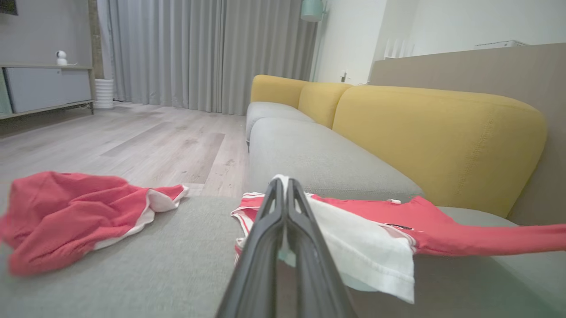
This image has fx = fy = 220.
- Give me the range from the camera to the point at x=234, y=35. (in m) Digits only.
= 3.15
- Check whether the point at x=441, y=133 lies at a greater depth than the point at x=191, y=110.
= No
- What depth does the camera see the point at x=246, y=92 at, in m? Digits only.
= 3.46
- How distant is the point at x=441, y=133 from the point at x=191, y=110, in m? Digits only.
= 3.35
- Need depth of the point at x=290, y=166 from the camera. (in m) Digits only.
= 0.69
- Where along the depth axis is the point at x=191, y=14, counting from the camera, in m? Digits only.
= 2.98
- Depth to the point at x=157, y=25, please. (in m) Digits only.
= 2.96
